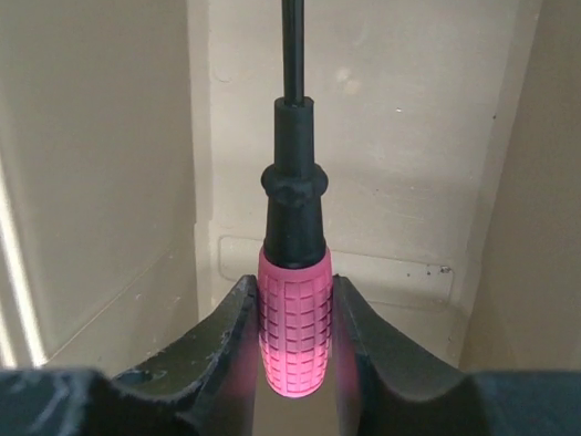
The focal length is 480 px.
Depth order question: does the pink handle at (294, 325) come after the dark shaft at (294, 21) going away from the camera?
Yes
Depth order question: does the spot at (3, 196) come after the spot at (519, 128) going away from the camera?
No
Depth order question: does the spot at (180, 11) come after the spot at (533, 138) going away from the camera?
Yes
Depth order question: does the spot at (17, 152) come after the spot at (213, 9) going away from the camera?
No
